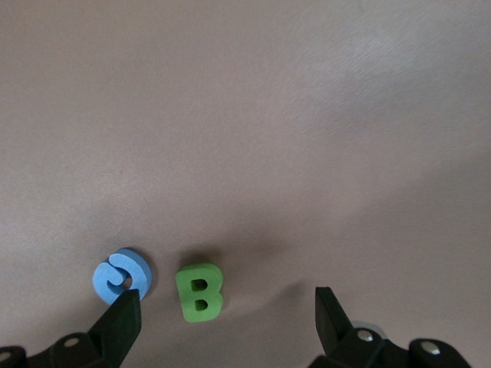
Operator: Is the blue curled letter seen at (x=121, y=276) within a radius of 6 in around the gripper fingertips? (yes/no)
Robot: yes
